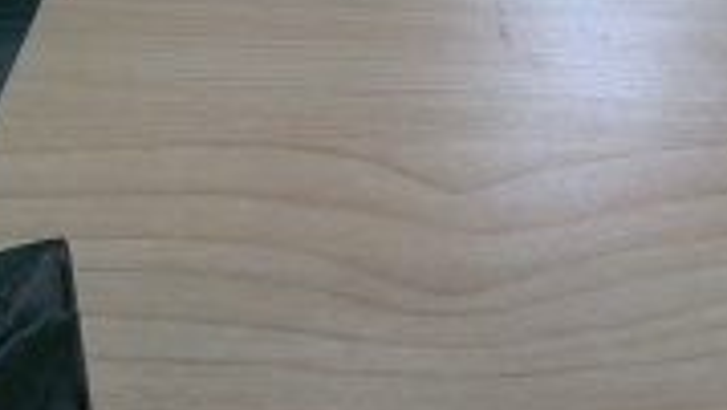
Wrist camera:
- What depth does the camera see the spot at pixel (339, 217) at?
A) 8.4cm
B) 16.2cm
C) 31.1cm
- B
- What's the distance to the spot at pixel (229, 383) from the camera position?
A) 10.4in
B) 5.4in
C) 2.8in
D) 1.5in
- B
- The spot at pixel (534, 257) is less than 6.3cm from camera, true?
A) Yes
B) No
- B
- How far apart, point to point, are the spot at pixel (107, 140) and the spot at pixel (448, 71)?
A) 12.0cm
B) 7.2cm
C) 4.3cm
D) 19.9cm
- B
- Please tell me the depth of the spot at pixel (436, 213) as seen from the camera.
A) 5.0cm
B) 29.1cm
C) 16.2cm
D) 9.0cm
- C
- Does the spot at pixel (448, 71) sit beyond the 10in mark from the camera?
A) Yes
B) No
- B
